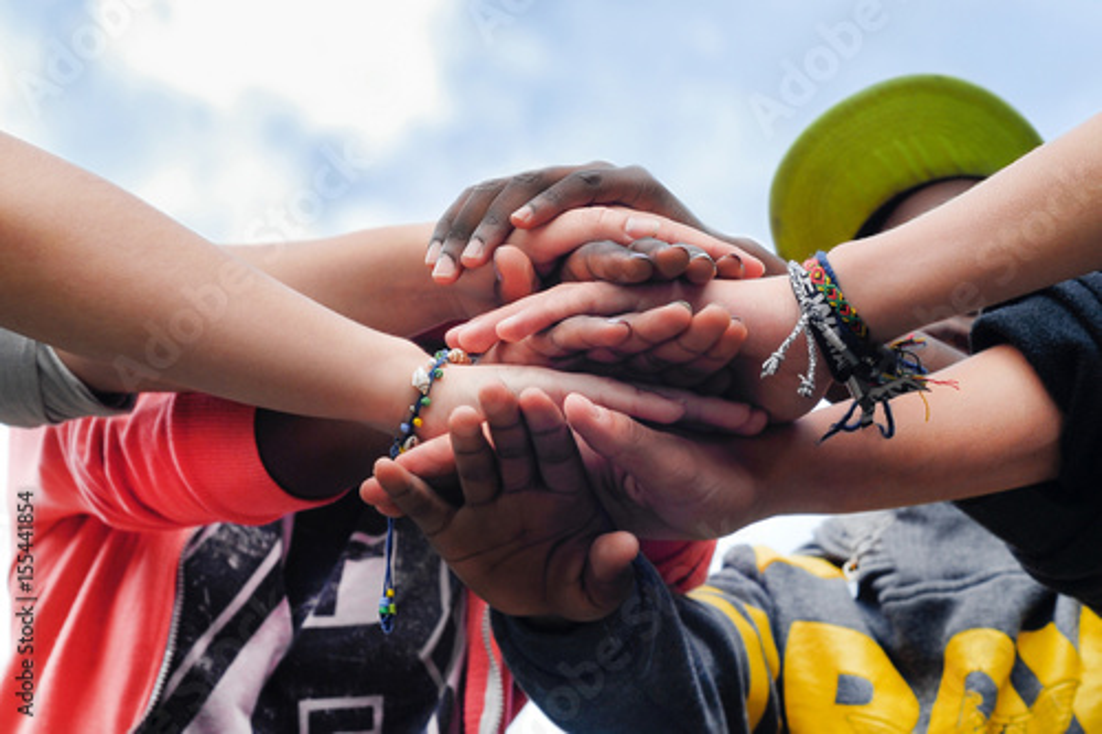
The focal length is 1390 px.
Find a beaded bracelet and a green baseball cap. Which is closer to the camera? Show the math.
Beaded bracelet: at (402, 448), depth: about 62.5 cm
Green baseball cap: at (887, 155), depth: about 104.6 cm
Depths: 62.5 < 104.6
Closer to the camera: beaded bracelet
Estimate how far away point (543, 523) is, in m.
0.64
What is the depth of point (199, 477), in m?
0.67
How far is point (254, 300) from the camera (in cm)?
60.2
